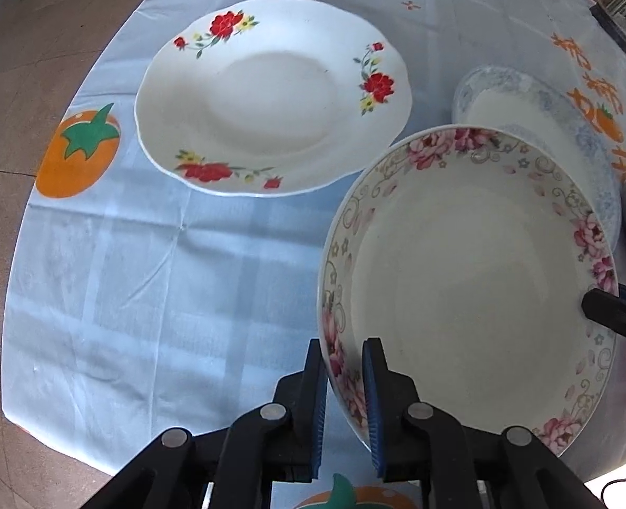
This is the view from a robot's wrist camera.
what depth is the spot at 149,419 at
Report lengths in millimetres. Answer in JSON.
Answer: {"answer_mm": 158}
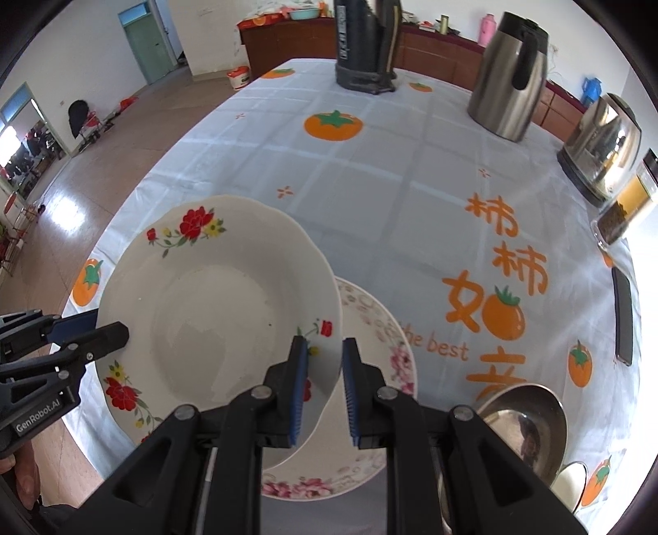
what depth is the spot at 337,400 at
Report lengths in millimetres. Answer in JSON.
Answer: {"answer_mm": 179}
